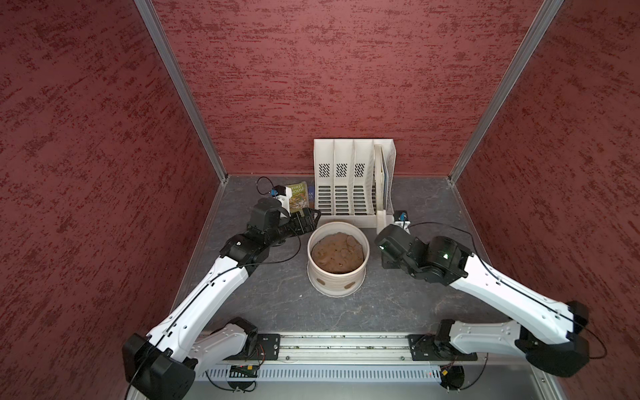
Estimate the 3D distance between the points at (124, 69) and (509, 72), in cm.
122.3
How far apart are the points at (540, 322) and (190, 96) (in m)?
1.188
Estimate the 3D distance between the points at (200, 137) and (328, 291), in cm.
84.1
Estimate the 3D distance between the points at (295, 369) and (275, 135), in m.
0.889
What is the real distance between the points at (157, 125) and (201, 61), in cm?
27.3
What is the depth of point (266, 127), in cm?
105.3
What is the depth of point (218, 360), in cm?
55.6
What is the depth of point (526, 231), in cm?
82.1
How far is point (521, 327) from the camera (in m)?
0.499
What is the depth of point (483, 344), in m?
0.554
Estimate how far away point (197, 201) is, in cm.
105.2
